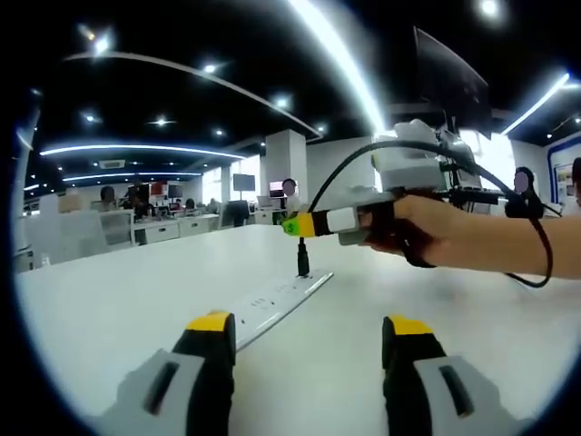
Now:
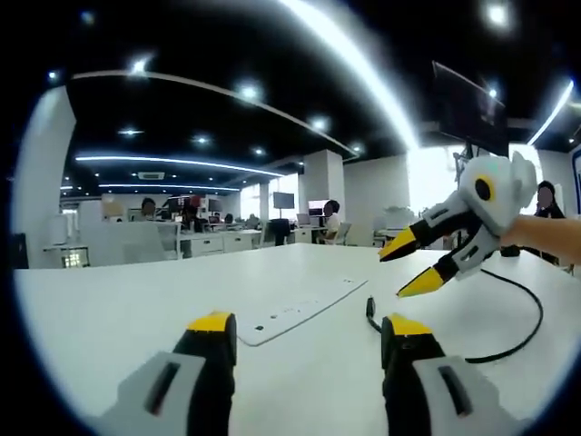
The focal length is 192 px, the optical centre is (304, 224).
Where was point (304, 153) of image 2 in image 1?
[266, 133]
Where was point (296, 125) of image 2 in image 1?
[259, 104]
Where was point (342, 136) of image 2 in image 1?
[306, 116]
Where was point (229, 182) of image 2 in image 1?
[190, 166]
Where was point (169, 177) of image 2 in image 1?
[130, 164]
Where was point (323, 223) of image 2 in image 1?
[285, 205]
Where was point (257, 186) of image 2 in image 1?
[218, 170]
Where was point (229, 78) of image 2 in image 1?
[193, 54]
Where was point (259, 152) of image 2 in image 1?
[220, 133]
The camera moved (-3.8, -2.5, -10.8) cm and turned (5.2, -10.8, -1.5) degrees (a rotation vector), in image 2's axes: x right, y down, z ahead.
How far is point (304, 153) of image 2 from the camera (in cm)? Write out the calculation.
Match in image 1: (266, 133)
Lens distortion: too large to triangulate
Depth ≈ 495.9 cm
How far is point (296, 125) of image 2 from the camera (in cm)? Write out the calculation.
Match in image 1: (259, 104)
Lens distortion: too large to triangulate
Depth ≈ 362.6 cm
